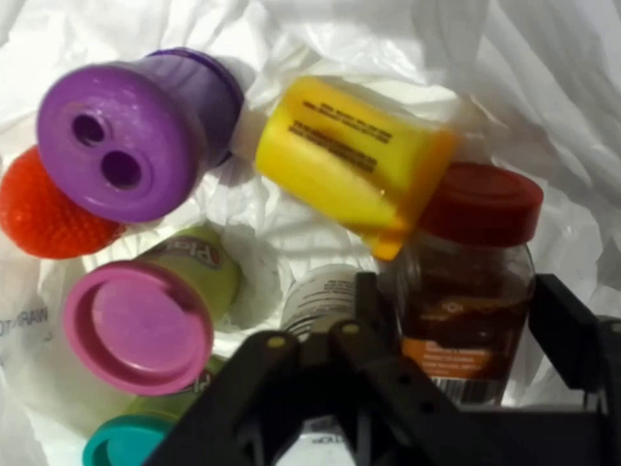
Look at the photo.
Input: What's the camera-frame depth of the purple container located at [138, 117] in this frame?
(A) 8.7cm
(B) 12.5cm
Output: (B) 12.5cm
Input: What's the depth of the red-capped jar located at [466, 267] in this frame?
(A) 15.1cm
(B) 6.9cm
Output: (A) 15.1cm
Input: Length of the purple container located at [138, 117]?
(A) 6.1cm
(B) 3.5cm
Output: (A) 6.1cm
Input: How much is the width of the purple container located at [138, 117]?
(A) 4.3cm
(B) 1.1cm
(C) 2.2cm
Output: (A) 4.3cm
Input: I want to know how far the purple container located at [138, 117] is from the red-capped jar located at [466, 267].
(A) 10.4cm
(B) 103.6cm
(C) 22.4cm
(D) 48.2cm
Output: (A) 10.4cm
